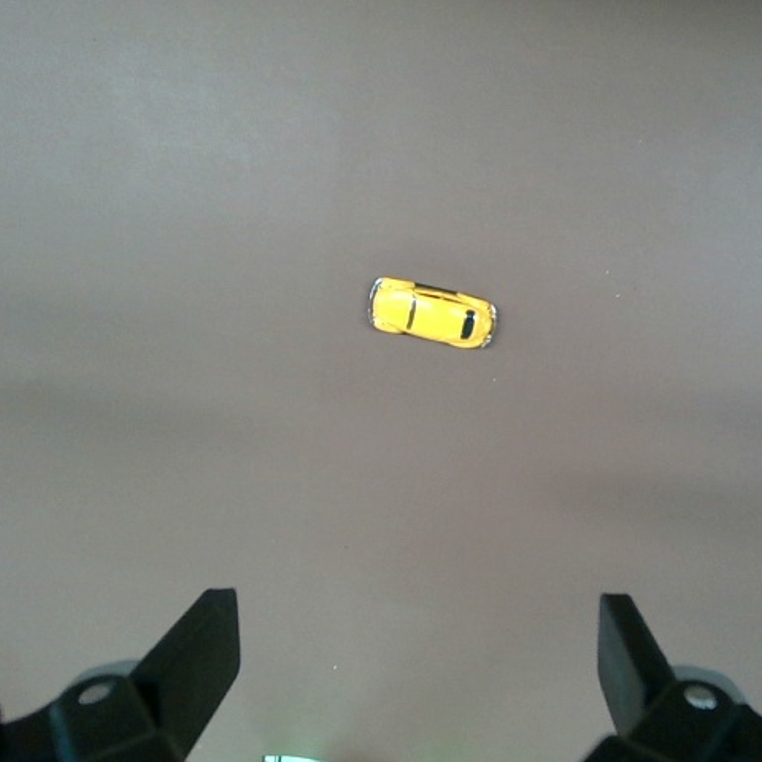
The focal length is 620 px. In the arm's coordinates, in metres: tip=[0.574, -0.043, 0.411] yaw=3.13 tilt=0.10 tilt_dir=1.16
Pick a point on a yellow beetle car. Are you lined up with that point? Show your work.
Yellow beetle car: at (408, 308)
Spot straight below the gripper: (465, 354)
Offset right in the picture ~ -0.048 m
Offset up in the picture ~ 0.045 m
Picture right, in the arm's axes = (cos(yaw), sin(yaw)) = (cos(3.13), sin(3.13)) = (-1.000, 0.012)
Picture up, in the arm's axes = (-sin(yaw), cos(yaw)) = (-0.012, -1.000)
Move = offset right * picture right + offset up * picture up = -0.048 * (-1.000, 0.012) + 0.045 * (-0.012, -1.000) = (0.047, -0.046) m
Goal = tip + move = (0.574, -0.043) + (0.047, -0.046) = (0.621, -0.089) m
Length of the move = sqrt(0.047**2 + (-0.046)**2) = 0.066 m
Lined up (within 0.02 m)? 0.066 >= 0.02, so no
